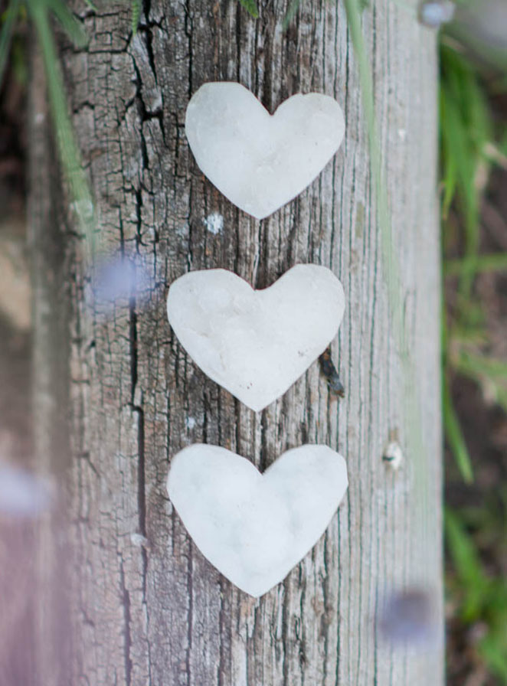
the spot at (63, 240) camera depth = 20.7 centimetres
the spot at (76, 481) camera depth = 20.6 centimetres
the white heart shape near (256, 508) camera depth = 18.0 centimetres
